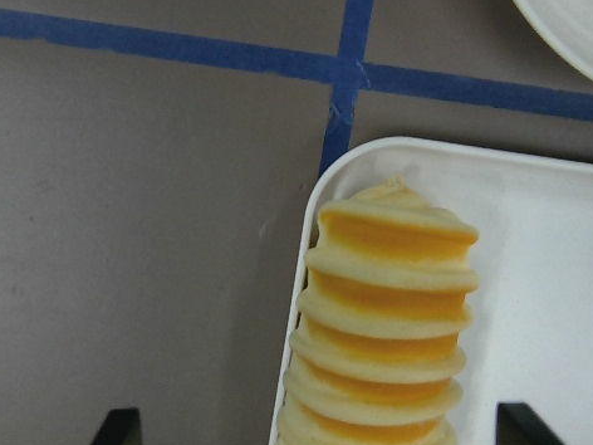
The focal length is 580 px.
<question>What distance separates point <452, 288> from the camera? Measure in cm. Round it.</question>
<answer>About 20 cm.</answer>
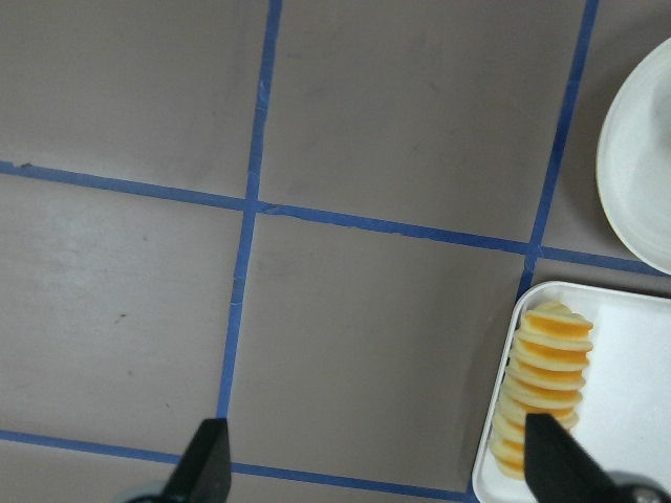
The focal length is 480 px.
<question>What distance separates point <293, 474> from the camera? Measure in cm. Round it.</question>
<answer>About 45 cm.</answer>
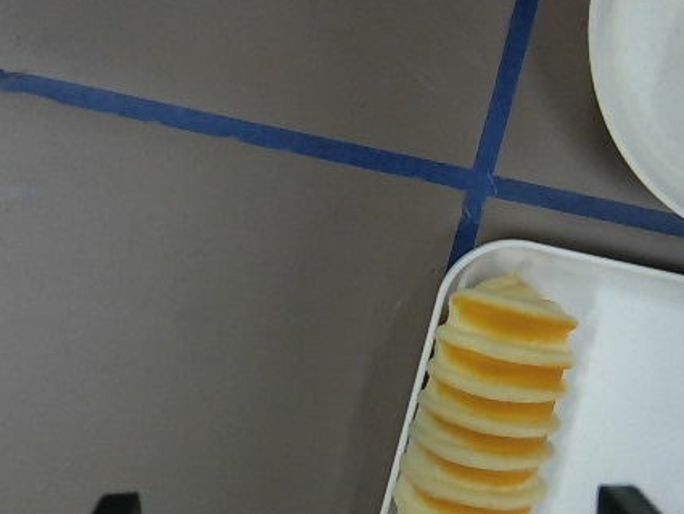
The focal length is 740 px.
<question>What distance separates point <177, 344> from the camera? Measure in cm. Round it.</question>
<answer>About 36 cm.</answer>
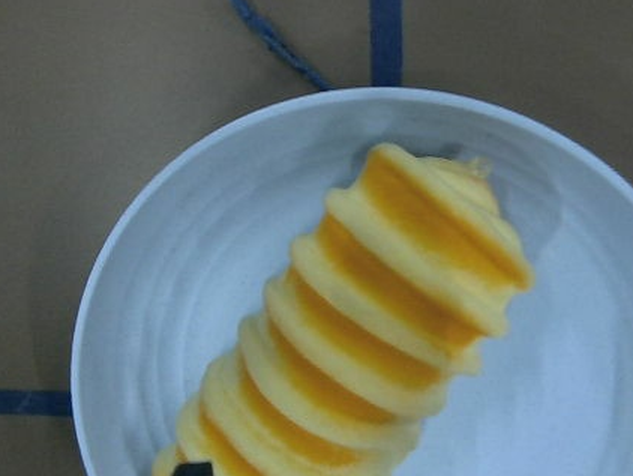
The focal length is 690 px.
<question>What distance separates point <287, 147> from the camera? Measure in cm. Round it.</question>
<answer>About 21 cm.</answer>
